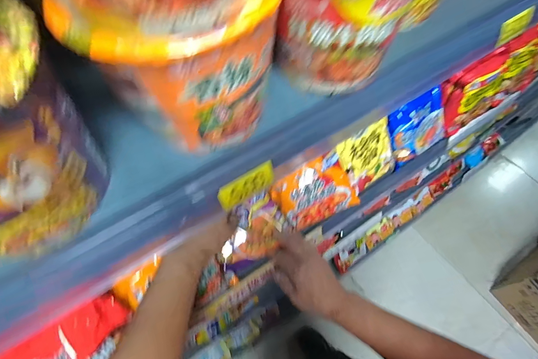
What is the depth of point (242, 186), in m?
0.255
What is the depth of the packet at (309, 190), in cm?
55.9
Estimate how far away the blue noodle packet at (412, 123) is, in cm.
63.8
